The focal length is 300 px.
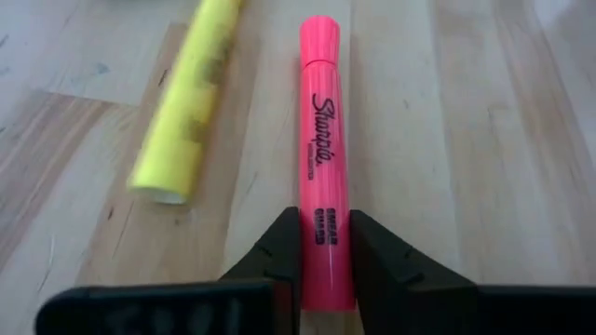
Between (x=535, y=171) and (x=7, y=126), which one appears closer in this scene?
(x=7, y=126)

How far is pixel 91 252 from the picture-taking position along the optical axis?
0.304 feet

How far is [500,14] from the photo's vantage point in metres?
0.179

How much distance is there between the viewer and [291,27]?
145 mm

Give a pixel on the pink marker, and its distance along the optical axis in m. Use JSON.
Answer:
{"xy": [321, 177], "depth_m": 0.102}

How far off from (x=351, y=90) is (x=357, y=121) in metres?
0.016

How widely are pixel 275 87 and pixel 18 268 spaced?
0.345 ft

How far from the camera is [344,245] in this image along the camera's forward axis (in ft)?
0.311

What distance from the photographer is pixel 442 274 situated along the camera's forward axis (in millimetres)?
63

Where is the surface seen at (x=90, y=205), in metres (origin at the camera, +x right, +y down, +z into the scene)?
(-0.069, 0.011, 0.098)

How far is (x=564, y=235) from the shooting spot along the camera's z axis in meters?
0.125

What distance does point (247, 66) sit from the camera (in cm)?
13.1

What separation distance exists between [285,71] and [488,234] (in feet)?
0.354

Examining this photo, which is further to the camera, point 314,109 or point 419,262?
point 314,109

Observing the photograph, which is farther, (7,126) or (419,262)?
(7,126)

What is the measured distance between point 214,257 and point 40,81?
0.094 metres

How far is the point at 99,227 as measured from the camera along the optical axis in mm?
96

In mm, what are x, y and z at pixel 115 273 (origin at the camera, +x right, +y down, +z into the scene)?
(-57, 32, 91)
